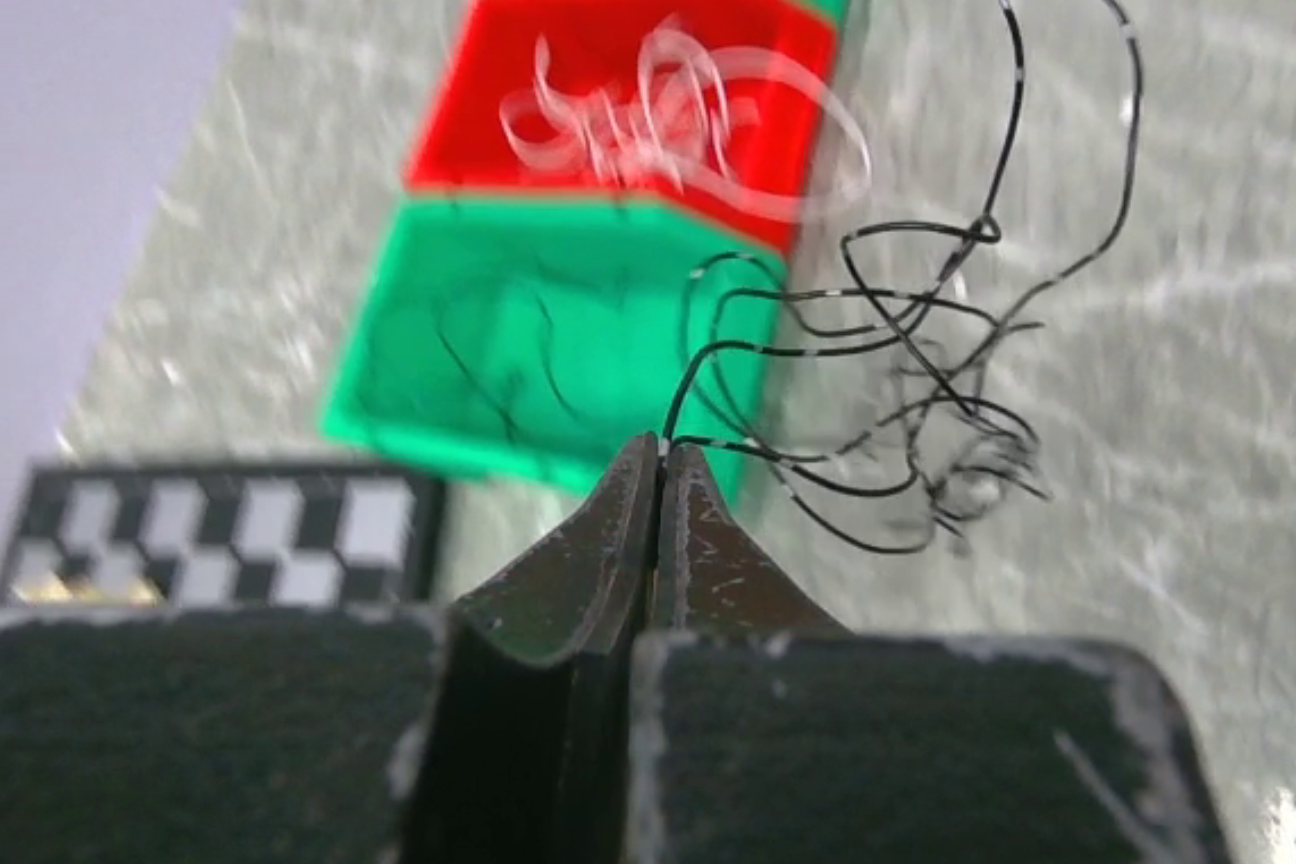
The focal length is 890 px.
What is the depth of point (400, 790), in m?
0.03
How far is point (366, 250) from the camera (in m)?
0.53
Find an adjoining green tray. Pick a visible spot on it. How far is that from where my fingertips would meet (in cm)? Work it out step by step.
Where the fingertips would meet: at (669, 465), depth ≈ 14.9 cm
Adjoining green tray: at (514, 348), depth ≈ 45.7 cm
Forward = object depth − fingertip depth = 45.7 − 14.9 = 30.8 cm
Right of the fingertips ≈ -9.2 cm
Down from the fingertips ≈ -2.4 cm
Straight-line distance = √(forward² + right² + down²) = √(30.8² + (-9.2)² + (-2.4)²) = 32.2 cm
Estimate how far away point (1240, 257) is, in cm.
34.4
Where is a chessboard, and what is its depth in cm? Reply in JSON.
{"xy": [200, 536], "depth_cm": 47.6}
